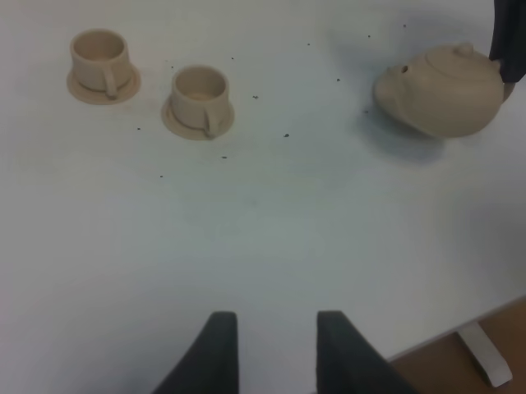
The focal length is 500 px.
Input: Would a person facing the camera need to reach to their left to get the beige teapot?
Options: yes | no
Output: yes
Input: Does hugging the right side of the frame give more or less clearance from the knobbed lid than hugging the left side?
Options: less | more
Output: less
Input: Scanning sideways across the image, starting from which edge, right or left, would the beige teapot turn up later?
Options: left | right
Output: left
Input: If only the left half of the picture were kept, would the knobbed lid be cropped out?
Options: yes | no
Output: yes
